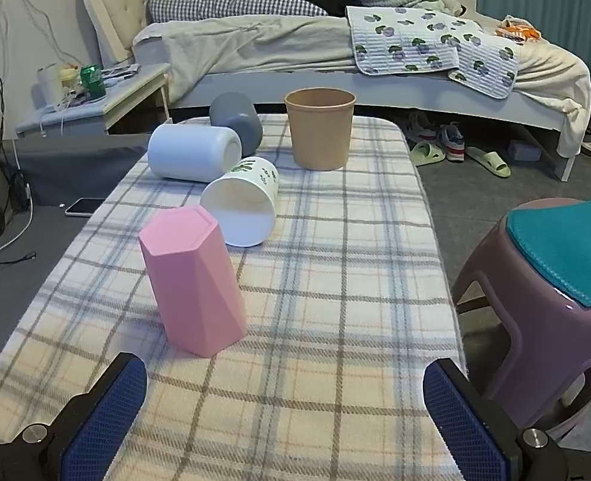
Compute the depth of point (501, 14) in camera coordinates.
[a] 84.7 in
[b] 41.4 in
a
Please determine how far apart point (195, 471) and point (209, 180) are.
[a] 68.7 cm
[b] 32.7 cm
b
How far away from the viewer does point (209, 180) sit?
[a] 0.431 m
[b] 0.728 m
a
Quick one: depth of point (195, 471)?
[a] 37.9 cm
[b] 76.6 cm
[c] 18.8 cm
c
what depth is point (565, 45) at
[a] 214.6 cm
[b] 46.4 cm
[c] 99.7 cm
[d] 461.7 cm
a
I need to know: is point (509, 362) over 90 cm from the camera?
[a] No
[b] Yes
a
